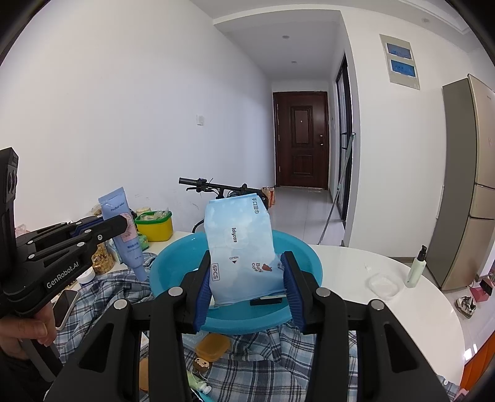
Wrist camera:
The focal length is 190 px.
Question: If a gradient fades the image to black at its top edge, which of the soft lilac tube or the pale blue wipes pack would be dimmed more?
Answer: the soft lilac tube

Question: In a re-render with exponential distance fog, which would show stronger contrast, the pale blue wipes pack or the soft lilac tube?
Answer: the pale blue wipes pack

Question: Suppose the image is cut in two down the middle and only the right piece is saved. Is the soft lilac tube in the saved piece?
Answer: no

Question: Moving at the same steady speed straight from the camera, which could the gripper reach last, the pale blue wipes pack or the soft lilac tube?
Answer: the soft lilac tube

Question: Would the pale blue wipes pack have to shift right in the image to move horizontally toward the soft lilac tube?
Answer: no

